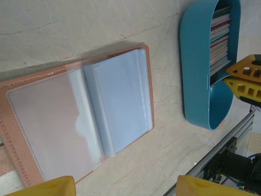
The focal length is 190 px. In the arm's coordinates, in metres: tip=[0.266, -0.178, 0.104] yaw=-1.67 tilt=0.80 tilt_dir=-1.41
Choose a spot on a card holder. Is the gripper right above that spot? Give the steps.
Card holder: at (76, 124)
Spot straight below the gripper: (52, 140)
Gap right in the image: about 0.023 m
Gap up in the image: about 0.007 m
Image right, in the arm's axes = (cos(yaw), sin(yaw)) = (cos(-1.67), sin(-1.67)) = (-0.099, -0.995)
Image up, in the arm's axes = (-sin(yaw), cos(yaw)) = (0.995, -0.099)
Move = gap right * image right + gap up * image up = 0.023 * (-0.099, -0.995) + 0.007 * (0.995, -0.099) = (0.005, -0.024) m
Goal = tip + move = (0.266, -0.178) + (0.005, -0.024) = (0.271, -0.202) m
Length of the move = sqrt(0.005^2 + (-0.024)^2) = 0.025 m
Lined up (within 0.02 m)? 0.025 >= 0.02, so no
